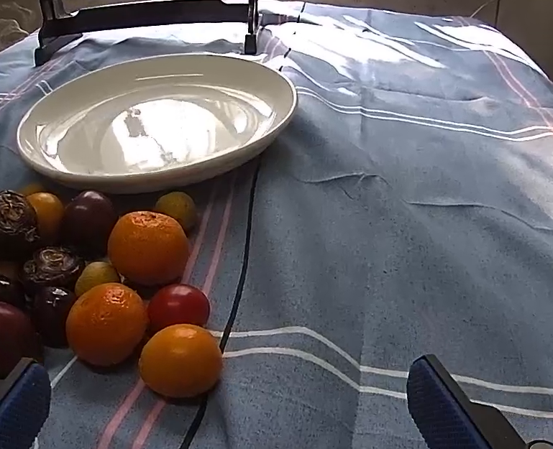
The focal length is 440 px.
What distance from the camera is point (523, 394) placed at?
193mm

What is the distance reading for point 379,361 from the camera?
0.211m

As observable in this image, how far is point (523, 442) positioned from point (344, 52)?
1.985ft

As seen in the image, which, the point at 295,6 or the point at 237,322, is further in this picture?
the point at 295,6

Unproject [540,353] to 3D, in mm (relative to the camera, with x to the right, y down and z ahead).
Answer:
(152, 71, 213)

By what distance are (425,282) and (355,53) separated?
447 millimetres

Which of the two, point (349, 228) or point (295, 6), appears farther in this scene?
point (295, 6)

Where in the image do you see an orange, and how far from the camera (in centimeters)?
(182, 360), 18.2 centimeters

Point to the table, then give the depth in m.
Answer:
[480,215], 0.305 m

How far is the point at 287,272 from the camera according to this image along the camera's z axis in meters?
0.259

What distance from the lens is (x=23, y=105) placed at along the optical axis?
1.418 feet

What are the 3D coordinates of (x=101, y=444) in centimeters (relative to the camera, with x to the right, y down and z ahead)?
(-7.3, 9.4, 16.2)

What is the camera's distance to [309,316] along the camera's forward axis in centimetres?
23.3

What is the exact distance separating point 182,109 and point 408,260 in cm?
27.2

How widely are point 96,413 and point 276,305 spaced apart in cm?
11.0

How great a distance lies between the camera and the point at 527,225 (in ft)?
0.961

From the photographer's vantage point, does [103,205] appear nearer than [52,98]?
Yes

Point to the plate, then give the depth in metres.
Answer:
[157, 121], 0.405 metres

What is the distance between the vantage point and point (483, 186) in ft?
1.115

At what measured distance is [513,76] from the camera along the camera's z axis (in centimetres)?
54.0
